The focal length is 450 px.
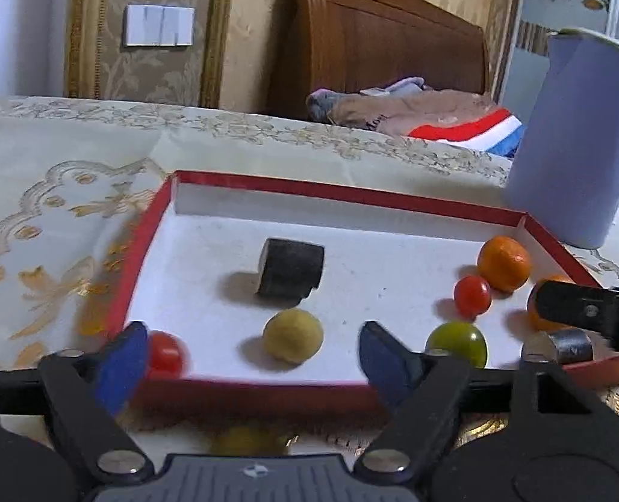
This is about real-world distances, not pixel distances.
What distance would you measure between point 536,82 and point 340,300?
3653mm

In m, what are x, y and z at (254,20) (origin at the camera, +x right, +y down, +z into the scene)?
(-0.136, -0.617, 1.090)

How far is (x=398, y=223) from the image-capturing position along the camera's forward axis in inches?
14.32

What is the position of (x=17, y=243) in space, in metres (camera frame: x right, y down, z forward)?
(-0.191, -0.002, 0.254)

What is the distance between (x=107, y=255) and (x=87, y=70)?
0.68 metres

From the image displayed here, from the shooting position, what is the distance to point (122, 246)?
0.879 ft

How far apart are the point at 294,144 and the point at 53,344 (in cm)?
40.0

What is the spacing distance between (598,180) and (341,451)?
1.364 ft

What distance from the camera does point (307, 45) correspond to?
113.6 centimetres

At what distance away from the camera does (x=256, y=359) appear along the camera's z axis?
0.722 ft

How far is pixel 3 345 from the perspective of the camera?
18.2 centimetres

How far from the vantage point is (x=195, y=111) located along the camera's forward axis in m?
0.59

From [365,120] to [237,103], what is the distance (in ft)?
1.16

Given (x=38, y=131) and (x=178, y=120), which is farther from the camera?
(x=178, y=120)

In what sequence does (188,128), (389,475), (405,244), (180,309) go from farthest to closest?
(188,128), (405,244), (180,309), (389,475)

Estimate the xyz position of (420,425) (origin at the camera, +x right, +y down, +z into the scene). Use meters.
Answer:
(0.020, 0.031, 0.074)

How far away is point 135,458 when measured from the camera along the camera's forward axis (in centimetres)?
6.0

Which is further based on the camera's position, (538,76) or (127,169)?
(538,76)

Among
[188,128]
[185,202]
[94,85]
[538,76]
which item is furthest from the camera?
[538,76]

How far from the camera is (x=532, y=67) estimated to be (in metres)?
3.11

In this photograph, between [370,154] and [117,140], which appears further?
[370,154]

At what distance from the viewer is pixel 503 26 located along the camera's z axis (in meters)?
2.62

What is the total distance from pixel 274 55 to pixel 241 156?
87.8 cm
